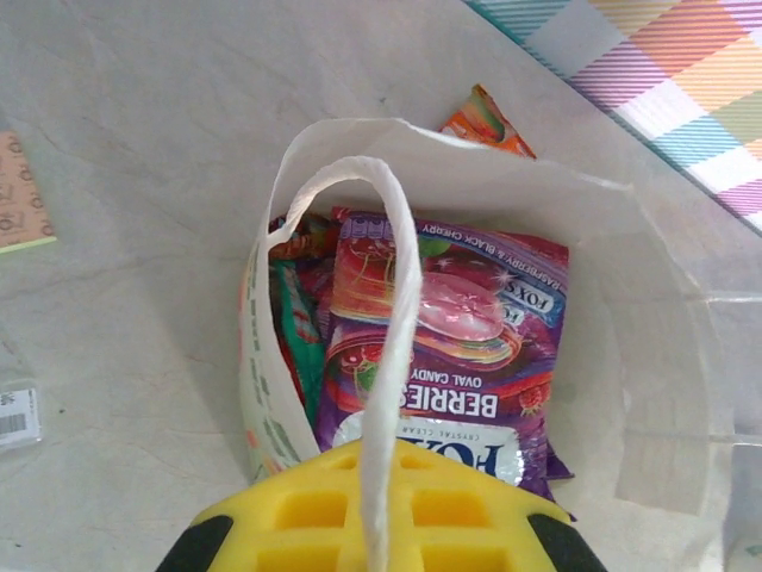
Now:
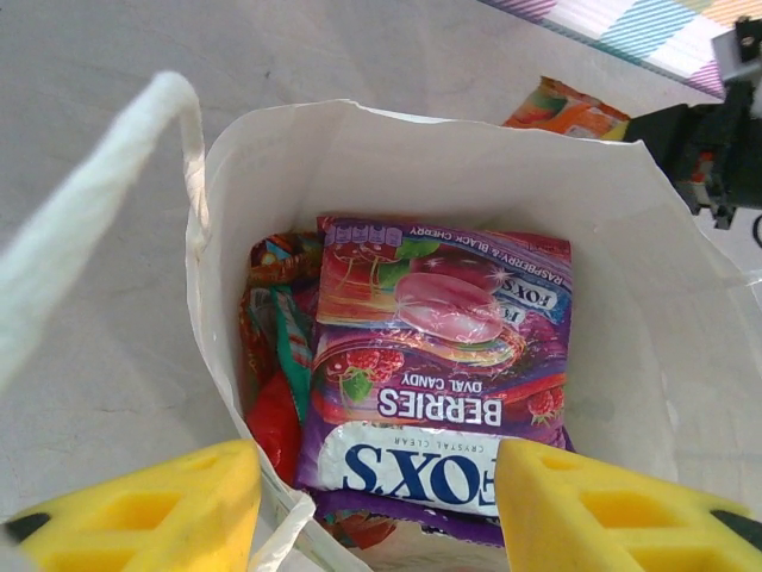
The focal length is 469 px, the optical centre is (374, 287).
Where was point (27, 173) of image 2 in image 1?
[174, 133]
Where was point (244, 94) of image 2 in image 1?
[361, 112]
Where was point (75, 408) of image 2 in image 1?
[170, 350]
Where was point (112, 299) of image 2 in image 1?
[219, 263]
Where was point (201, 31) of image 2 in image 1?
[338, 47]
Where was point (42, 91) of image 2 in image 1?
[201, 65]
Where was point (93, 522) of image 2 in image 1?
on the gripper
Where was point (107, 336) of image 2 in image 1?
[208, 294]
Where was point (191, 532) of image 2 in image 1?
on the gripper
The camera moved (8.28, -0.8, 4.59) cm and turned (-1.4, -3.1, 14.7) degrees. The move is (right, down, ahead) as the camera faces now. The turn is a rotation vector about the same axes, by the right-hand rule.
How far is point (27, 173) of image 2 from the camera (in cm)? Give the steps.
In image 1: (174, 133)
Lens distortion: small
Without the rotation = (174, 133) rotated by (1.4, 3.1, -14.7) degrees = (169, 176)
Shift in x = 169 - 27 = 142 px
Pixels from centre = 169 - 374 = -205 px
Depth = (focal length * move right - pixels from centre * move ahead) / shift = (469 * 8.28 - (-205) * 4.59) / 142 = (3883.32 - (-940.95)) / 142 = 4824.27 / 142 = 34.0 cm
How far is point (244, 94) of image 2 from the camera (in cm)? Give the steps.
In image 1: (361, 112)
Lens distortion: small
Without the rotation = (361, 112) rotated by (1.4, 3.1, -14.7) degrees = (340, 105)
Shift in x = 340 - 244 = 96 px
Pixels from centre = 340 - 374 = -34 px
Depth = (focal length * move right - pixels from centre * move ahead) / shift = (469 * 8.28 - (-34) * 4.59) / 96 = (3883.32 - (-156.06)) / 96 = 4039.38 / 96 = 42.1 cm
